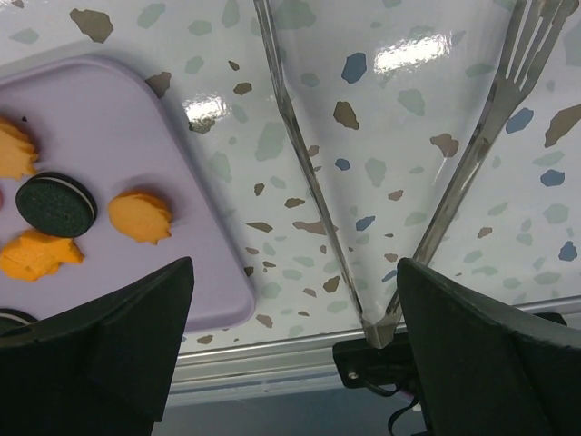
Is the black cookie at <55, 204> or is pixel <109, 400> the farther one from the camera?
Answer:
the black cookie at <55, 204>
Pixel <443, 72> or pixel <216, 287>: which one is nearer the camera?
Answer:
pixel <443, 72>
Quick one: depth of pixel <275, 173> in centimetres?
Answer:
22.7 centimeters
Does pixel <309, 315> fall at a range of less than 20 centimeters from the camera?
Answer:
no
Report the depth value at pixel <43, 72>. I need it in centimetres.
Answer:
18.7 centimeters
Is the separation between pixel <137, 262> and the camera under 10 centimeters?
Answer:
no
